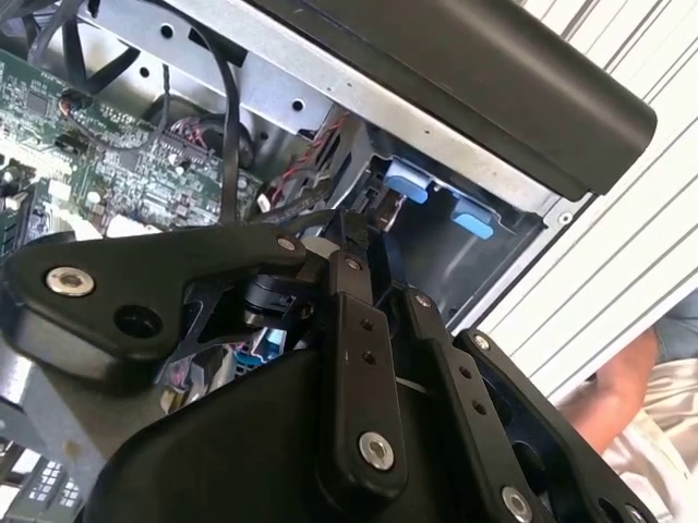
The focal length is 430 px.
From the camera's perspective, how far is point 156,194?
298 millimetres

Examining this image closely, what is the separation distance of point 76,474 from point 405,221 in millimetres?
227

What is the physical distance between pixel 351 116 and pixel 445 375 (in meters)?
0.146

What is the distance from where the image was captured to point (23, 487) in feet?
1.089

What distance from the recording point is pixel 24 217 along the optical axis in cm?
29.7

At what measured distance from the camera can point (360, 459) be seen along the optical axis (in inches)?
2.41

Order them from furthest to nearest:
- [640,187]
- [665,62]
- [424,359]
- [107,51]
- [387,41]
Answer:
[640,187], [665,62], [107,51], [387,41], [424,359]

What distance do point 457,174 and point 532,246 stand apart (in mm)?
41

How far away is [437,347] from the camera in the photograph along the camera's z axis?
0.325 ft

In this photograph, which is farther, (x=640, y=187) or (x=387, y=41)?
(x=640, y=187)

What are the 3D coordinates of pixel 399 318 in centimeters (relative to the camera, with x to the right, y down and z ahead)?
(1.4, 1.6, 11.9)

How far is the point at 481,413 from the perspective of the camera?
0.084m

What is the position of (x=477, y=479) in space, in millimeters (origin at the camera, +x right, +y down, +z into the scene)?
(20, 35, 67)

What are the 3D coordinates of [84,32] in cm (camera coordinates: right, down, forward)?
(-15.6, -13.5, 25.2)

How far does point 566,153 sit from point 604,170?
15 mm

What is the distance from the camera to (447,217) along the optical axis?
0.764 feet

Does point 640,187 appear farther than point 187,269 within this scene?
Yes

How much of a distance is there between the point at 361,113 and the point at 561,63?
0.062 m

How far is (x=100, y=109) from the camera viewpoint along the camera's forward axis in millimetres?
267

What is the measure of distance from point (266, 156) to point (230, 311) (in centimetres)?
21.5

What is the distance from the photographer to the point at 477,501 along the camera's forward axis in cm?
6.5

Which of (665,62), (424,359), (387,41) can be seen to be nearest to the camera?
(424,359)

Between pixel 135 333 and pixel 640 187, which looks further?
pixel 640 187
